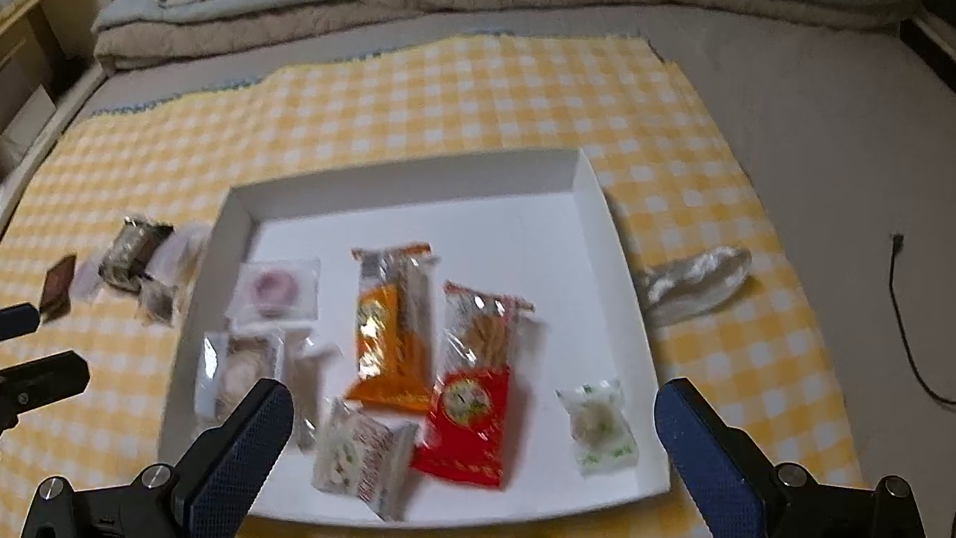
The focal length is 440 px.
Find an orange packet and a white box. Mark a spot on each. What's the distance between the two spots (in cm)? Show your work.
Orange packet: at (392, 323), depth ≈ 28.0 cm
White box: at (521, 221), depth ≈ 35.8 cm
Gap in the image plane ≈ 11.8 cm
Depth gap = 35.8 - 28.0 = 7.8 cm
Total distance = √(gap in the image plane² + depth gap²) = √(11.8² + 7.8²) = 14.1 cm
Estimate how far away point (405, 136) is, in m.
0.43
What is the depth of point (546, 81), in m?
0.46
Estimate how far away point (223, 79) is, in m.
0.59
